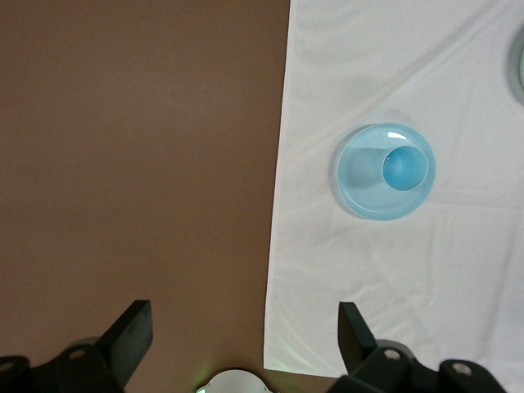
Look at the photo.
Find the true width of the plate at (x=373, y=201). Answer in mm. 186
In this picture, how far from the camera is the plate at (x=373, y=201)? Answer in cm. 61.1
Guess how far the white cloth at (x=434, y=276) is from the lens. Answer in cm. 64.4
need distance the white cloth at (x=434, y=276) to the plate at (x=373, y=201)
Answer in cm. 20.9
